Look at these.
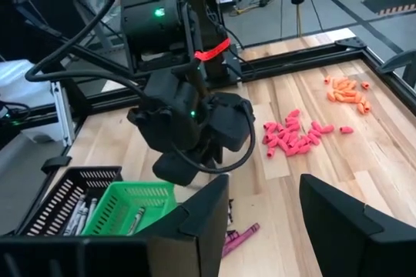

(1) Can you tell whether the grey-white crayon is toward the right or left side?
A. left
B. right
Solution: A
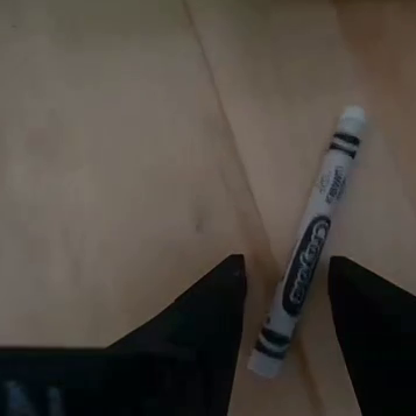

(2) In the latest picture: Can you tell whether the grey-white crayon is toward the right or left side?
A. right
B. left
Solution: A
